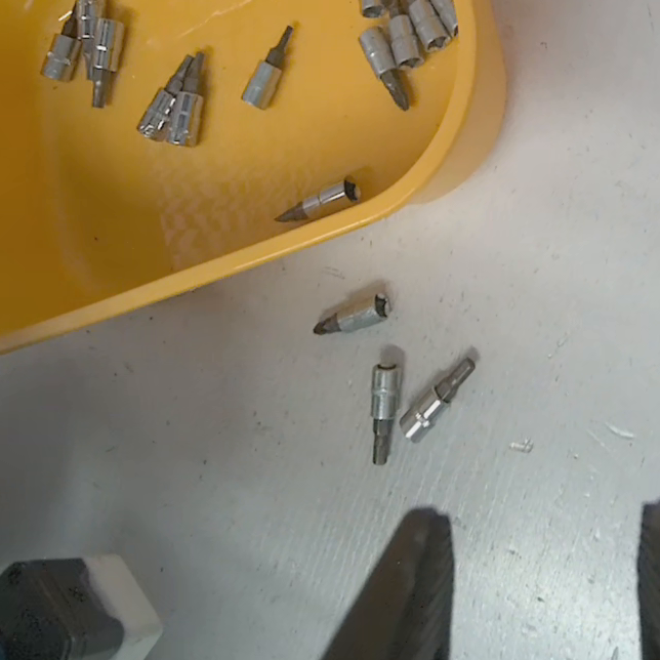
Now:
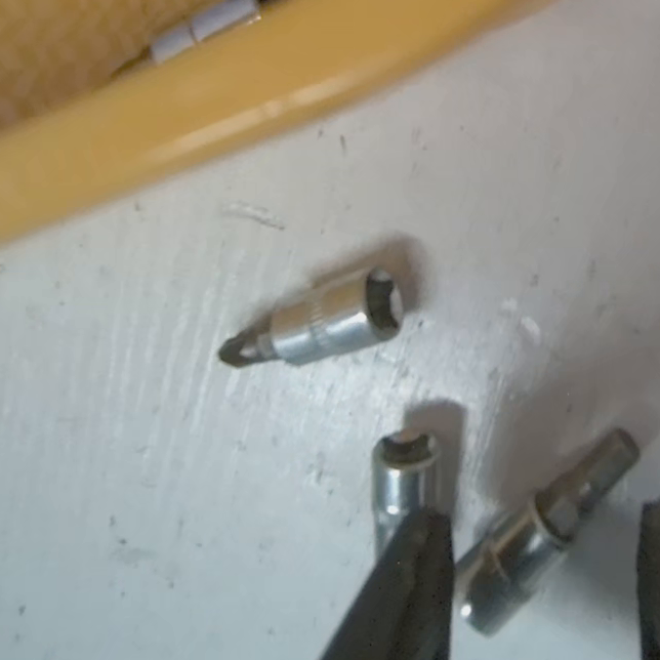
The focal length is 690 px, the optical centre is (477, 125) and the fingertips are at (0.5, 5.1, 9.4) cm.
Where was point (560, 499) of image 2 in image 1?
[444, 385]
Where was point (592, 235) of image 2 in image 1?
[462, 281]
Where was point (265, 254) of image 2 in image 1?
[334, 288]
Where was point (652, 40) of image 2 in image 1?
[488, 208]
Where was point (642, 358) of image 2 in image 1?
[479, 331]
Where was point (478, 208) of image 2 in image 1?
[420, 270]
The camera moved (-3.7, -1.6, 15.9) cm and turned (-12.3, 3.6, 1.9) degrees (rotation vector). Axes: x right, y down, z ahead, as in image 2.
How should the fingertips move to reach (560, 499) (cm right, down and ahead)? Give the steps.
Match in image 1: (444, 385)
Lens distortion: small
With the camera's turn undone = (444, 385) rotated by (12.3, -3.6, -1.9) degrees = (409, 229)
Shift in y = 229 − 499 = -270 px
Pixels from centre = 229 − 125 = 104 px
Depth = (focal length × move down − pixels from centre × move ahead) / shift = (690 × (-1.6) − 104 × 15.9) / (-270) = (-1104 − 1653.6) / (-270) = -2757.6 / (-270) = 10.2 cm
Right of the camera ≈ 1.2 cm
Down from the camera ≈ 5.2 cm
From the fingertips = (right, down, depth) − fingertips = (1.2, 5.2, 10.2) − (0.5, 5.1, 9.4) = (0.7, 0.1, 0.8) cm
Between the fingers? maybe
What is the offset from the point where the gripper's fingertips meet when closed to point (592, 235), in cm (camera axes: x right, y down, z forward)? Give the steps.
Match in image 1: (462, 281)
Lens distortion: small
With the camera's turn undone = (462, 281) rotated by (12.3, -3.6, -1.9) degrees = (422, 132)
Shift in x = 422 − 592 = -170 px
Pixels from centre = 422 − 477 = -55 px
Depth = (focal length × move right − pixels from centre × move ahead) / shift = (690 × (-3.7) − (-55) × 15.9) / (-170) = (-2553 − (-874.5)) / (-170) = -1678.5 / (-170) = 9.9 cm
Right of the camera = (x − centre x) × depth / focal length = (592 − 477) × 9.9 / 690 = 1.6 cm
Down from the camera = (y − centre y) × depth / focal length = (235 − 125) × 9.9 / 690 = 1.6 cm
From the fingertips = (right, down, depth) − fingertips = (1.6, 1.6, 9.9) − (0.5, 5.1, 9.4) = (1.1, -3.5, 0.5) cm
Between the fingers? no
